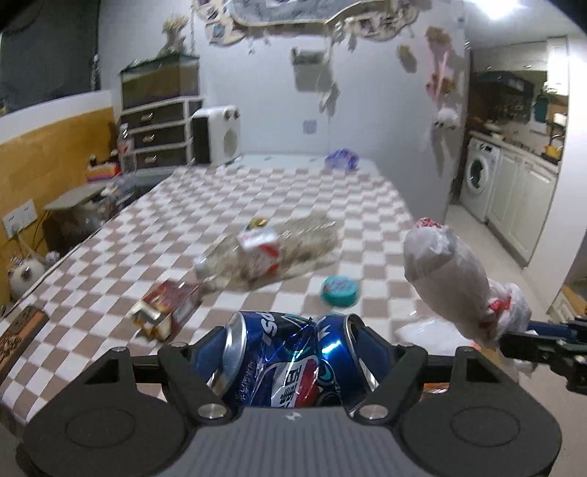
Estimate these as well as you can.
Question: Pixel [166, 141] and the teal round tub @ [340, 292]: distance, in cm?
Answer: ~99.2 cm.

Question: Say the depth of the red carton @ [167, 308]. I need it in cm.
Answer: ~31.5 cm.

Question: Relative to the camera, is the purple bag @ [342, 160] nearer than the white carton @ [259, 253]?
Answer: No.

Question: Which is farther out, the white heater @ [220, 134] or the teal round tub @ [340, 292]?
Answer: The white heater.

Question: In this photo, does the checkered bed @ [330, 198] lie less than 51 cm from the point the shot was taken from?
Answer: No.

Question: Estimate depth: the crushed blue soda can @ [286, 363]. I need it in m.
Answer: ~0.125 m.

